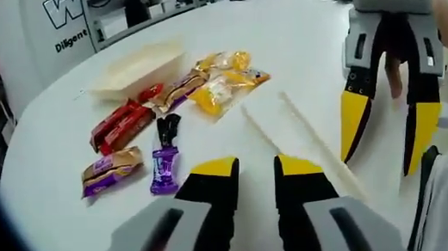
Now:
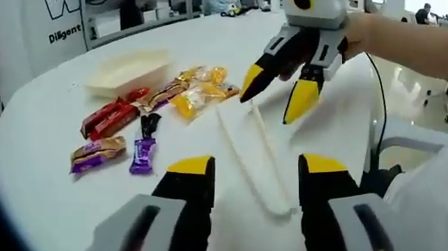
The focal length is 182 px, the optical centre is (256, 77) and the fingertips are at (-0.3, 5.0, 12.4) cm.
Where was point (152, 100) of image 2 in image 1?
[168, 98]
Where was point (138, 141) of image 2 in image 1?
[156, 152]
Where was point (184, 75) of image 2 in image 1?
[202, 64]
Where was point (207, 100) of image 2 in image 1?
[233, 91]
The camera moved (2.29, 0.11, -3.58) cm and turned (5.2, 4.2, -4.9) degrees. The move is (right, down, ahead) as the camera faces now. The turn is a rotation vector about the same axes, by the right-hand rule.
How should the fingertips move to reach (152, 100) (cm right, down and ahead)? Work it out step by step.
Match in image 1: (168, 98)
Lens distortion: too large to triangulate
Estimated depth ≈ 23.1 cm
Right of the camera ≈ -14.9 cm
Down from the camera ≈ 3.3 cm
From the fingertips = (right, down, depth) - fingertips = (-14.9, 3.3, 23.1) - (-0.3, 5.0, 12.4) = (-14.6, -1.7, 10.7) cm
If I closed now, would that point be between the fingertips? no
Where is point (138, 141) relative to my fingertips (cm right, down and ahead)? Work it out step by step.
Match in image 1: (156, 152)
Lens distortion: too large to triangulate
Estimated depth ≈ 15.9 cm
Right of the camera ≈ -12.9 cm
Down from the camera ≈ 7.0 cm
From the fingertips = (right, down, depth) - fingertips = (-12.9, 7.0, 15.9) - (-0.3, 5.0, 12.4) = (-12.6, 2.0, 3.5) cm
If I closed now, would that point be between the fingertips? no
